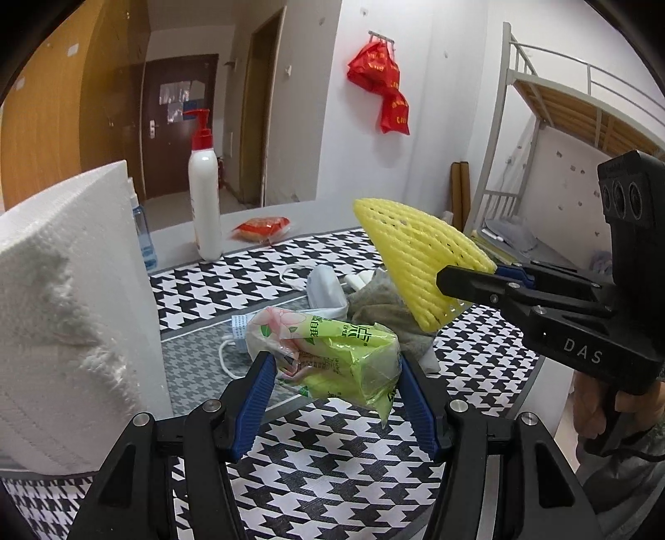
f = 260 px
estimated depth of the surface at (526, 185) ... 1630 millimeters
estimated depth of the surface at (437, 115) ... 1495 millimeters
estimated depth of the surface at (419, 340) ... 207 millimeters
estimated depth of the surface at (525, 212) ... 1708 millimeters
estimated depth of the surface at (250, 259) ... 328 millimeters
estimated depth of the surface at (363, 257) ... 364 millimeters
